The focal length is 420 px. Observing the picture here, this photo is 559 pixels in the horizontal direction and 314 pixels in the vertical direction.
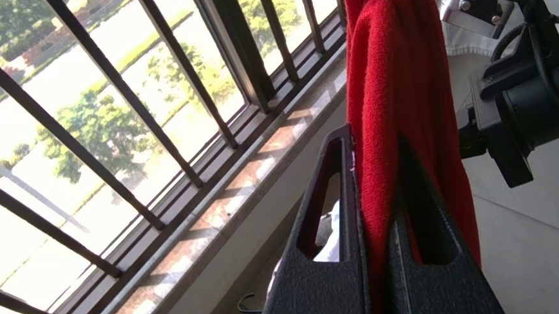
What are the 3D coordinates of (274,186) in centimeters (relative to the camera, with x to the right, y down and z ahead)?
(-0.9, 7.7, 109.9)

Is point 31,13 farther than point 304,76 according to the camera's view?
No

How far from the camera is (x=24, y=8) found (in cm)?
65.7

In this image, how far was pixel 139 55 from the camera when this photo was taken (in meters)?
0.828

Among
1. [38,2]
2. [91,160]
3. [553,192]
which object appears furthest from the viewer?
[553,192]

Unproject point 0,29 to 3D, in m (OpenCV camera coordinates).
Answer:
(-0.396, -0.184, 0.646)

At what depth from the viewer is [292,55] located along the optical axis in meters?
1.182

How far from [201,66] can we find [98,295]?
536mm

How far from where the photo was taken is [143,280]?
966 millimetres

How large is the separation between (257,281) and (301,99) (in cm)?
52.5

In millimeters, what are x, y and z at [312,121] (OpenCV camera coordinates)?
(89, -94, 1119)

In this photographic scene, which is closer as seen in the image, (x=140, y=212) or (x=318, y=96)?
(x=140, y=212)

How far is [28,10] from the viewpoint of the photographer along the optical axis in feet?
2.165

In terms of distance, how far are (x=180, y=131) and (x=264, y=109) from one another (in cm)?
23.4

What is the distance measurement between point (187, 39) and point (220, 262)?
52.2 cm

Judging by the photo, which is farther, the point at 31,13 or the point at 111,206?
the point at 111,206

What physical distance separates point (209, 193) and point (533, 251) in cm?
83.2

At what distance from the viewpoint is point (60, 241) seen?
80.7 centimetres

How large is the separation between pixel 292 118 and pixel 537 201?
714 mm

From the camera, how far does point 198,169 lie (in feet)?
3.409

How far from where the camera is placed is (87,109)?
0.785 m

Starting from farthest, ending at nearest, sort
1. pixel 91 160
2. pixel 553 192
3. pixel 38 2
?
pixel 553 192
pixel 91 160
pixel 38 2

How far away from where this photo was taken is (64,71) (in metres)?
0.732
